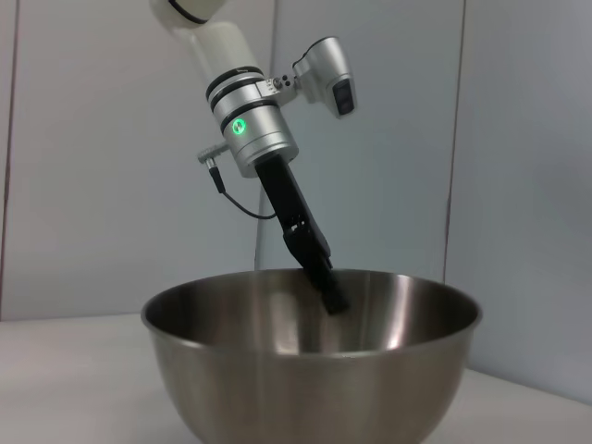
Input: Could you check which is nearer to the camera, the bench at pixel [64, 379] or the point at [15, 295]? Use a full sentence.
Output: Of the bench at pixel [64, 379] and the point at [15, 295], the lower depth value goes to the bench at pixel [64, 379].
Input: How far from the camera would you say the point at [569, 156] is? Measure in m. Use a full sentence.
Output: The range from the camera to the point at [569, 156] is 0.602 m.
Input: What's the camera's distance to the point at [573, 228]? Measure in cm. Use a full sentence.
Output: The point at [573, 228] lies at roughly 59.9 cm from the camera.
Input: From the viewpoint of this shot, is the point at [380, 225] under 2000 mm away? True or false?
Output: true
